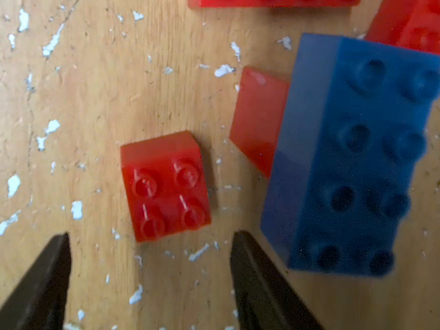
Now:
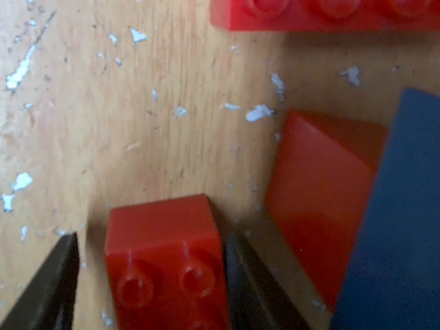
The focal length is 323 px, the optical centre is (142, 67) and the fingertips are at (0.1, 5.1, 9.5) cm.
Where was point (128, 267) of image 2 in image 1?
[138, 172]
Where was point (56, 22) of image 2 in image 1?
[79, 6]
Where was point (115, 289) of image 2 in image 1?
[129, 187]
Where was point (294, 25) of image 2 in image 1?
[241, 2]
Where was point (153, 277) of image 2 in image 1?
[155, 178]
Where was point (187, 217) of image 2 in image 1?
[175, 142]
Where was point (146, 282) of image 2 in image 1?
[151, 181]
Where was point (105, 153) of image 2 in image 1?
[114, 103]
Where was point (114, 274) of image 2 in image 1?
[128, 178]
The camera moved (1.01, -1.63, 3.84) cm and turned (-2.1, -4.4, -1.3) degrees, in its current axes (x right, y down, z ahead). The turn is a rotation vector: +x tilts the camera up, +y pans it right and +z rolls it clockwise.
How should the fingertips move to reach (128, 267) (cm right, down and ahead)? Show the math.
In image 1: (138, 172)
Lens distortion: small
Without the rotation = (138, 172) rotated by (2.1, 4.4, 1.3) degrees = (161, 159)
Parallax in y = 159 - 267 = -108 px
Pixels from centre = 159 - 67 = 92 px
Depth = (focal length × move down - pixels from centre × move ahead) / parallax = (323 × (-1.63) - 92 × 3.84) / (-108) = (-526.49 - 353.28) / (-108) = -879.77 / (-108) = 8.1 cm
Right of the camera ≈ -0.3 cm
Down from the camera ≈ 4.7 cm
From the fingertips = (right, down, depth) - fingertips = (-0.3, 4.7, 8.1) - (0.1, 5.1, 9.5) = (-0.4, -0.4, -1.4) cm
Would the fingertips close on that exact spot? yes
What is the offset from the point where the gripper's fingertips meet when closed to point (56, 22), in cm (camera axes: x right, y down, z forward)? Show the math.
In image 1: (79, 6)
Lens distortion: small
Without the rotation = (79, 6) rotated by (2.1, 4.4, 1.3) degrees = (106, -7)
Parallax in x = 106 - 56 = 50 px
Pixels from centre = 106 - 142 = -36 px
Depth = (focal length × move right - pixels from centre × move ahead) / parallax = (323 × 1.01 - (-36) × 3.84) / 50 = (326.23 - (-138.24)) / 50 = 464.47 / 50 = 9.3 cm
Right of the camera = (x - centre x) × depth / focal length = (56 - 142) × 9.3 / 323 = -2.5 cm
Down from the camera = (y - centre y) × depth / focal length = (22 - 67) × 9.3 / 323 = -1.3 cm
From the fingertips = (right, down, depth) - fingertips = (-2.5, -1.3, 9.3) - (0.1, 5.1, 9.5) = (-2.6, -6.4, -0.2) cm
Would the fingertips close on that exact spot? no
